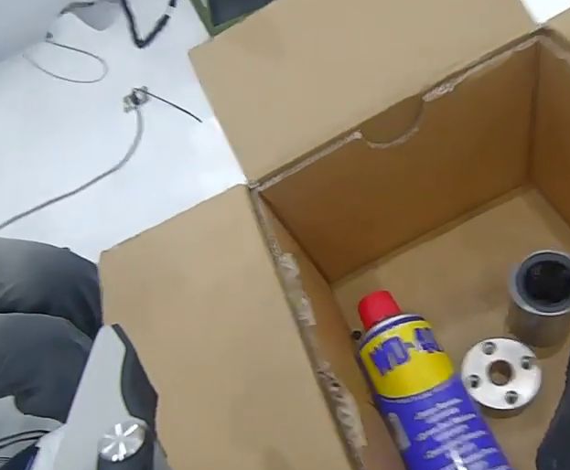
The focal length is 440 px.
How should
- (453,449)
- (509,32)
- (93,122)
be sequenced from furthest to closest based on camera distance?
(93,122) > (509,32) > (453,449)

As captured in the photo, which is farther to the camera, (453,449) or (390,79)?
(390,79)

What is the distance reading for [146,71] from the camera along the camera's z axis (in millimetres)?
2053

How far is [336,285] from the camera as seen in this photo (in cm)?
42.9

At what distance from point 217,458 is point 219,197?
0.574ft

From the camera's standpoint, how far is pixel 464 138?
340 millimetres

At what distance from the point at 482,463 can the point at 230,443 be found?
15.7 cm

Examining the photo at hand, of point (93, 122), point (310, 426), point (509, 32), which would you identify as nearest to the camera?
point (310, 426)

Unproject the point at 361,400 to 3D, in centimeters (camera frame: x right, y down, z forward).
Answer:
(4.5, 10.4, 26.0)

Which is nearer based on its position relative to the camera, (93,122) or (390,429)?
(390,429)

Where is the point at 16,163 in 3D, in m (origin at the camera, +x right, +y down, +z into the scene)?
(-1.104, -0.283, 2.030)

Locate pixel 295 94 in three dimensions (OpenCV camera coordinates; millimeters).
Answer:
(7, -99, 334)

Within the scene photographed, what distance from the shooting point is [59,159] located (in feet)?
6.352

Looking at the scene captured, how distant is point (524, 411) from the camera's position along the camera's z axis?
0.294m

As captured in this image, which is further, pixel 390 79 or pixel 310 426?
pixel 390 79

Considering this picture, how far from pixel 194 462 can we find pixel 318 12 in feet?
1.033

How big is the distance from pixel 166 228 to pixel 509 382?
0.274 meters

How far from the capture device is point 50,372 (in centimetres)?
83.0

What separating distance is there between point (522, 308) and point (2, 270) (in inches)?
35.22

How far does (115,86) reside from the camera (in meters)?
2.080

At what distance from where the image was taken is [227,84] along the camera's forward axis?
1.162 feet

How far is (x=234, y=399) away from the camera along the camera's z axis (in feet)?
0.758

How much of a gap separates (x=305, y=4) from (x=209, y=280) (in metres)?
0.219
